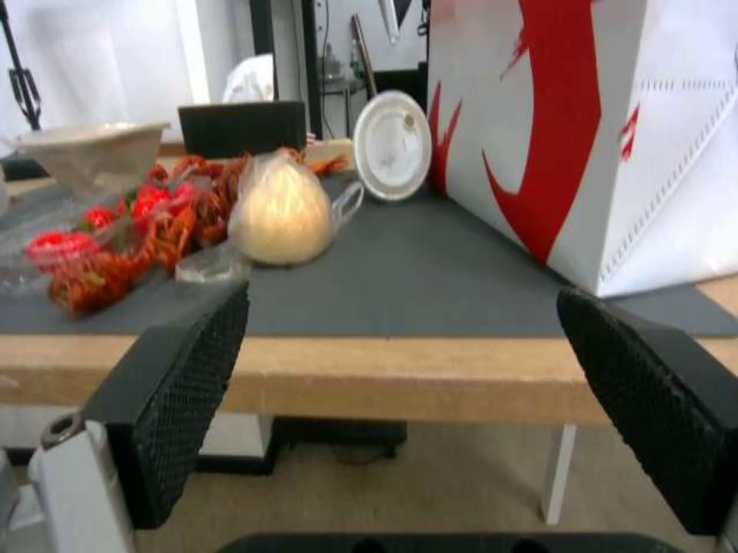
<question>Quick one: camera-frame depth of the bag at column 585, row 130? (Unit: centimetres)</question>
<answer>About 22.8 cm.</answer>
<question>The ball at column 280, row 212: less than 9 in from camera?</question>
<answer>no</answer>
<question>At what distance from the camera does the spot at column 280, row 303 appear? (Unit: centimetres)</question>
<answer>Estimated at 26.1 cm.</answer>
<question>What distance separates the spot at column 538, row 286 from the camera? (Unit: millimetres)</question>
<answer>About 256 mm.</answer>
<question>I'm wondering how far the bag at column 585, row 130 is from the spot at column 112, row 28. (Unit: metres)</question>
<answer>Around 0.950 m, point to point.</answer>
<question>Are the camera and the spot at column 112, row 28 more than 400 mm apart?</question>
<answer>yes</answer>
